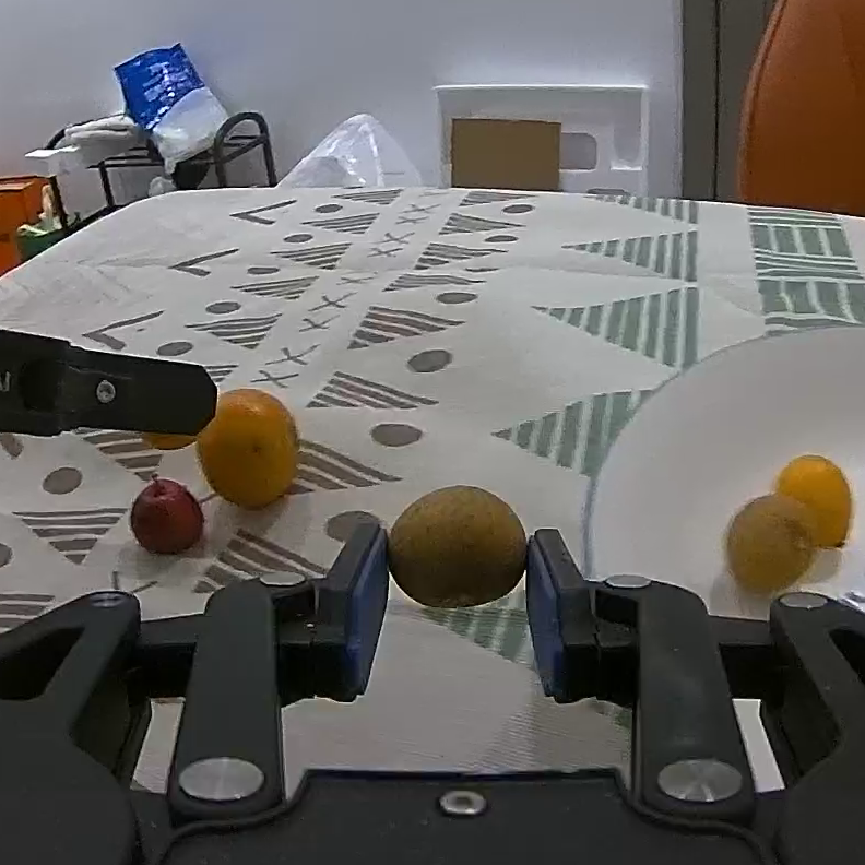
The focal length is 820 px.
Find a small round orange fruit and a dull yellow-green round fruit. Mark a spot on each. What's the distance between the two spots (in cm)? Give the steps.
Small round orange fruit: at (248, 449), depth ≈ 26.1 cm
Dull yellow-green round fruit: at (460, 537), depth ≈ 13.1 cm
Offset in the image plane ≈ 7.0 cm
Depth offset = 26.1 − 13.1 = 13.0 cm
Straight-line distance = √(offset in the image plane² + depth offset²) = √(7.0² + 13.0²) = 14.8 cm
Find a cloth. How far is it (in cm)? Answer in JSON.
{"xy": [441, 335], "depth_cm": 35.3}
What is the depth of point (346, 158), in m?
1.687
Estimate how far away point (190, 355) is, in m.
0.364
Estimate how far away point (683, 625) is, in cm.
8.7
